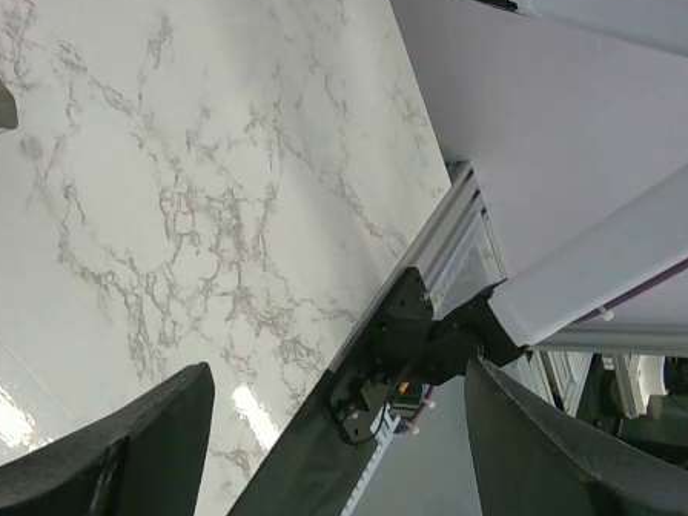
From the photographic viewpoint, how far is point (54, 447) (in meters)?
0.09

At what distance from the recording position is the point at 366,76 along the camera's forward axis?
610 millimetres

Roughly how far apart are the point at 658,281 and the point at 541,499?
1.337ft

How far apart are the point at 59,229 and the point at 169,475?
0.28 metres

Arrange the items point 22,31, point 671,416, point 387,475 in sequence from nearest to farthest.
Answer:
point 22,31, point 387,475, point 671,416

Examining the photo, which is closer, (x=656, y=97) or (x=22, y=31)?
(x=22, y=31)

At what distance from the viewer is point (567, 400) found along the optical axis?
1.09m

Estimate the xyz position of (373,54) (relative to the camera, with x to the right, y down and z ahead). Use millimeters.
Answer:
(30, -205, 622)

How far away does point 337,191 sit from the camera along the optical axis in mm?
563

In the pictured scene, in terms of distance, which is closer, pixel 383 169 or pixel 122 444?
pixel 122 444

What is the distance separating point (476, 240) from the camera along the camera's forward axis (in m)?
0.80

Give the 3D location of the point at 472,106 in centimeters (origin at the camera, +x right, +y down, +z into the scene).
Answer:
(15.6, -18.4, 74.8)

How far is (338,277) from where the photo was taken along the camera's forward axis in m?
0.56

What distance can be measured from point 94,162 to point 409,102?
0.40m

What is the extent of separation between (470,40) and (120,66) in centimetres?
44.1

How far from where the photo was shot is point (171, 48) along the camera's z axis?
16.47 inches

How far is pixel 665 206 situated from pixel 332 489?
356mm

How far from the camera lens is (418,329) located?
0.56 m

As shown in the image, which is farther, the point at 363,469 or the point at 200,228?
the point at 363,469

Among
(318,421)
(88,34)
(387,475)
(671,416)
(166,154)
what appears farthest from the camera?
(671,416)

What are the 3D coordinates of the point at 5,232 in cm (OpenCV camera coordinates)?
(-18.2, -1.4, 32.2)

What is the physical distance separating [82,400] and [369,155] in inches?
14.41

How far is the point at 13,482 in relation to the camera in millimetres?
73
